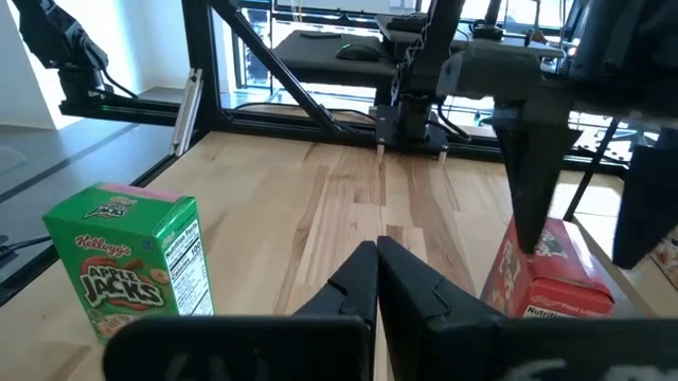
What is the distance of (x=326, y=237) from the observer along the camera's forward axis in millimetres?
389

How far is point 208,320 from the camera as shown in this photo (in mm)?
36

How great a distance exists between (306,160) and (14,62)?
9.622 feet

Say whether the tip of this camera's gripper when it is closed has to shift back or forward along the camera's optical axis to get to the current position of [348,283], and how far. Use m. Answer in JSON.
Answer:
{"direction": "back", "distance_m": 0.037}

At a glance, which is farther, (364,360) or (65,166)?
(65,166)

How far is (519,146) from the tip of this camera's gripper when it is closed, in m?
0.109

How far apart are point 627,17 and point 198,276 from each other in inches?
10.99

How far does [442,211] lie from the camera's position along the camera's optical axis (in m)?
0.454

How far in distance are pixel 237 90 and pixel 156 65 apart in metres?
0.774

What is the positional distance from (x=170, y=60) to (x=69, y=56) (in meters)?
3.133

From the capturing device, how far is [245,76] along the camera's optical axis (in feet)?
11.414

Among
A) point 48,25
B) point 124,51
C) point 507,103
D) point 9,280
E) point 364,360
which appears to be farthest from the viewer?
point 124,51

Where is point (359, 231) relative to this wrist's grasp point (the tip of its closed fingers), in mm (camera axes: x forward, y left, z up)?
(294, -6, -28)

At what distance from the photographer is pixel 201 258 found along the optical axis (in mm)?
241

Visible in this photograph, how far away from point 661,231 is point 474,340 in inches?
7.83

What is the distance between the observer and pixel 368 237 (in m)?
0.395

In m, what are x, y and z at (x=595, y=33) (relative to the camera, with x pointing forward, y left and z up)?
(0.157, -0.116, 0.073)

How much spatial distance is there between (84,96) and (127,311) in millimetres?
568

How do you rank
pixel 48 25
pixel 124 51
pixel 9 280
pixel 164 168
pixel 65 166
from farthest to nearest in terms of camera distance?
pixel 124 51
pixel 65 166
pixel 48 25
pixel 164 168
pixel 9 280

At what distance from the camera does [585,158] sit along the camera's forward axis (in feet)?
1.989

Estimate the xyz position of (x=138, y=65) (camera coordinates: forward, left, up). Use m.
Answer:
(3.214, 1.954, 1.190)

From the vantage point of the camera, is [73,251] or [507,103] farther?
[73,251]

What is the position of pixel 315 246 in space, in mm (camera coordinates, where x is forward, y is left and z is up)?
(375, 33, -60)

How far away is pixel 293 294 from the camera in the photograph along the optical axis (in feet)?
1.030

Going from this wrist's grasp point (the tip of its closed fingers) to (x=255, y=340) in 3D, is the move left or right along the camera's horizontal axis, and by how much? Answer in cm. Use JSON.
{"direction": "left", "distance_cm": 2.0}

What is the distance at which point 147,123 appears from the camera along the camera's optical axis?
62.6cm

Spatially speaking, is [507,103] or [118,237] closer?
[507,103]
